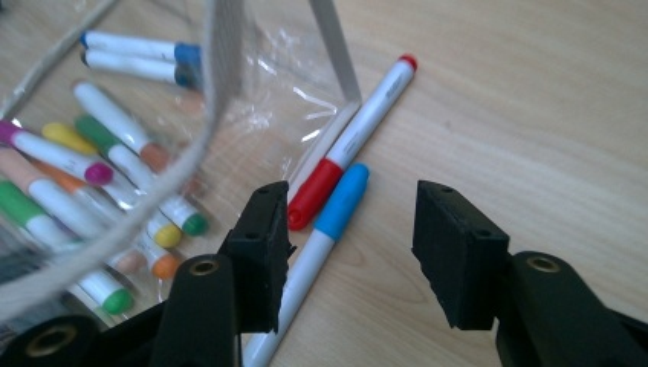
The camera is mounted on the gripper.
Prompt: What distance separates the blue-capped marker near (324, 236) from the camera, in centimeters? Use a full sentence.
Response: The blue-capped marker near (324, 236) lies at roughly 18.8 cm from the camera.

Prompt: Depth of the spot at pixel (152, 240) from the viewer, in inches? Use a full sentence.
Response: The z-distance from the camera to the spot at pixel (152, 240) is 7.9 in.

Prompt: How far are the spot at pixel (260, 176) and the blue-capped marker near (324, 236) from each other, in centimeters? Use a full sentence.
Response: Measured point to point, the spot at pixel (260, 176) and the blue-capped marker near (324, 236) are 6.3 cm apart.

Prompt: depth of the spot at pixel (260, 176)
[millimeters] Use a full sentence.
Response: The camera is separated from the spot at pixel (260, 176) by 220 mm.

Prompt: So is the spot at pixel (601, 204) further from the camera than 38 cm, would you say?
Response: no

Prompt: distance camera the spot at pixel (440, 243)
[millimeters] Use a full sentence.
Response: The spot at pixel (440, 243) sits 83 mm from the camera.

